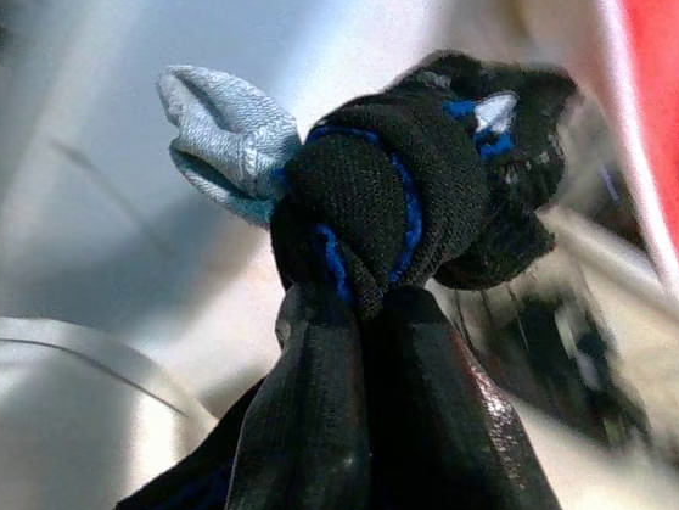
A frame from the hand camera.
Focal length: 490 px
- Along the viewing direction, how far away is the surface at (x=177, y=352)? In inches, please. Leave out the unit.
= 11.2
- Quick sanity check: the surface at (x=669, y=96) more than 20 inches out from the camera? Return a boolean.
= False
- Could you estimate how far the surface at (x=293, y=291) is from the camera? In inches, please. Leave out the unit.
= 3.6
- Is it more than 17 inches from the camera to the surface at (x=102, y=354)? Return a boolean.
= False
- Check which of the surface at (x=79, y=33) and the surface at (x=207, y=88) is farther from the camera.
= surface at (x=79, y=33)
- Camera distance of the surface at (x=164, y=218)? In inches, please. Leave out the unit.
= 8.6
